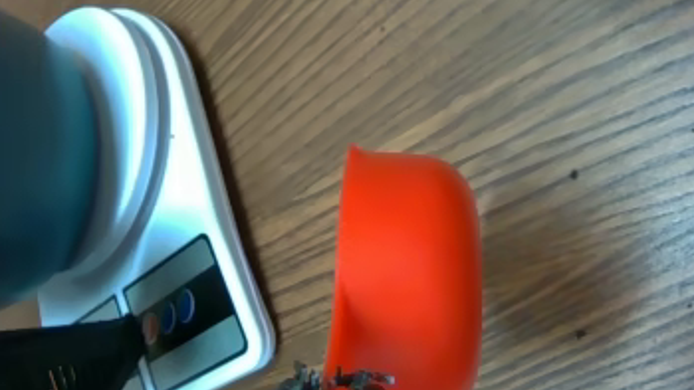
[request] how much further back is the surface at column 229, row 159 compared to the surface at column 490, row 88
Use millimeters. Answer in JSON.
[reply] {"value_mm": 82}
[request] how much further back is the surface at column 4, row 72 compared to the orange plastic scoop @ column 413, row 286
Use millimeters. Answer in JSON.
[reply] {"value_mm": 137}
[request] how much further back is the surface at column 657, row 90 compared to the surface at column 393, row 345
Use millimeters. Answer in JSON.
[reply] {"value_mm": 75}
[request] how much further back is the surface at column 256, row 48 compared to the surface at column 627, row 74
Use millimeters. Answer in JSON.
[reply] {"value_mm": 107}
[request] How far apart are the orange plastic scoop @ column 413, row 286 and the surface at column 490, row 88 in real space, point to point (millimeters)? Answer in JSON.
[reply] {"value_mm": 128}
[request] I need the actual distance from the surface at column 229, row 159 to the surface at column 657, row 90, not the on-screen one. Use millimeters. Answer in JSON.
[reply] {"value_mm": 194}
